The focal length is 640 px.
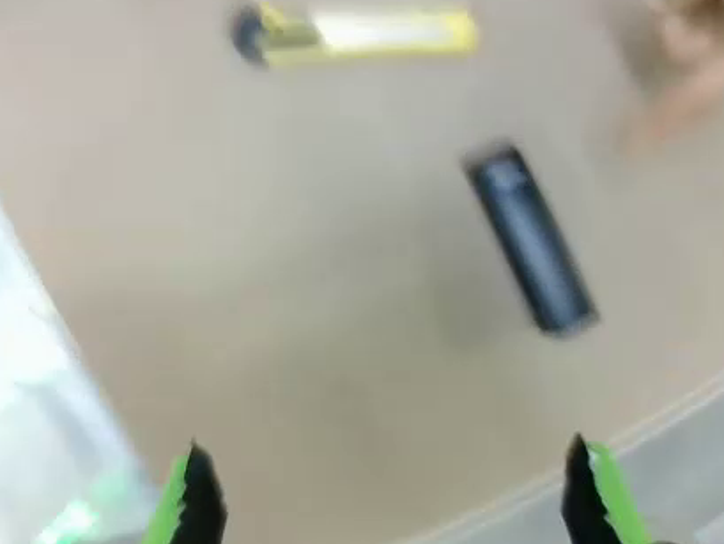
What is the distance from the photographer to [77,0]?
0.381 meters

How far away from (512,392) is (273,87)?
24.6 centimetres

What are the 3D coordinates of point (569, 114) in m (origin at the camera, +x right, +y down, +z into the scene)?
(0.128, -0.098, 0.377)

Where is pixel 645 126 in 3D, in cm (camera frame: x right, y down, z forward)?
(17.7, -9.1, 36.8)

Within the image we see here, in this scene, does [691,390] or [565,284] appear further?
[691,390]

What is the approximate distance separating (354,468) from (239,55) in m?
0.278

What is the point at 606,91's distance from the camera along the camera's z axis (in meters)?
0.373

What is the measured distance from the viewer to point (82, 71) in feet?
1.269

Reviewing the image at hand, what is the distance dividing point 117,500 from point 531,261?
1.502ft

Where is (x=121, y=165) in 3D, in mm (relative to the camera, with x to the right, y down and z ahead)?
(-156, -69, 394)

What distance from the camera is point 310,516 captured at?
42.2 cm

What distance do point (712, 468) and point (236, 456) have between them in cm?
115.2

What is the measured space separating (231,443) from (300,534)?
82 mm

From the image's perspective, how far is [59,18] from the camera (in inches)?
15.08

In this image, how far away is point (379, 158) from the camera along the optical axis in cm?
38.6

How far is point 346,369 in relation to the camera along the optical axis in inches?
15.98

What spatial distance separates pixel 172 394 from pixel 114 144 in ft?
0.555

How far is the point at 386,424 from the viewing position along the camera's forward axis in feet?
1.346

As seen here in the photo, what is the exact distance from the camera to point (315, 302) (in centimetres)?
40.0

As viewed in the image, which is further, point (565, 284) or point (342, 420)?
point (342, 420)
